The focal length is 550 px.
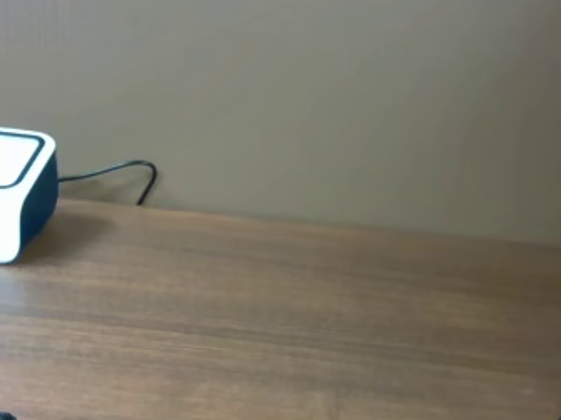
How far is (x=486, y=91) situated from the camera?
1.926ft

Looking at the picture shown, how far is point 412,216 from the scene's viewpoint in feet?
2.109

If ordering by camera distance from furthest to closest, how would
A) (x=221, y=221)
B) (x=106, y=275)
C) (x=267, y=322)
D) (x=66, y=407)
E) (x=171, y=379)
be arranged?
(x=221, y=221)
(x=106, y=275)
(x=267, y=322)
(x=171, y=379)
(x=66, y=407)

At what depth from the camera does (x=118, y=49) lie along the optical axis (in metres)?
0.574

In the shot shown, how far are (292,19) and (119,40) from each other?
17.9cm

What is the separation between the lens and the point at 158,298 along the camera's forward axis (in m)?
0.460

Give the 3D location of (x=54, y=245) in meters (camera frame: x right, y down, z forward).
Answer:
(-0.218, 0.034, 0.524)

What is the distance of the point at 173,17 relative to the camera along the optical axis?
1.844ft

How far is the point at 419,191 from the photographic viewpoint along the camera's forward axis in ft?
2.069

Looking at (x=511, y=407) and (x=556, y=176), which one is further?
(x=556, y=176)

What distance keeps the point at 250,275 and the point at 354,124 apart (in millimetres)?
210

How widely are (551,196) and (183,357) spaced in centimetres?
47.3

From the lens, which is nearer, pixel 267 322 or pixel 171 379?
pixel 171 379

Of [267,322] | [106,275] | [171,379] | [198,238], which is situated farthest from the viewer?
[198,238]

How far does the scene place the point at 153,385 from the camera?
36.2 centimetres

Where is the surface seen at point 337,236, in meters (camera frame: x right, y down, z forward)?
(0.065, 0.031, 0.615)

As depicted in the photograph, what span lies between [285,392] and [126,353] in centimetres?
11.9

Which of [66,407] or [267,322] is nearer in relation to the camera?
[66,407]

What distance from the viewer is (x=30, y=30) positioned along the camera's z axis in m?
0.568

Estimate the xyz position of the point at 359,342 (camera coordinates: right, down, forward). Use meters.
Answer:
(0.064, 0.107, 0.432)

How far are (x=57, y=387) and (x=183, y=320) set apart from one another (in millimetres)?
112

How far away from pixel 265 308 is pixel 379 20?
0.315 m

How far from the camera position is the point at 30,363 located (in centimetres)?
36.8
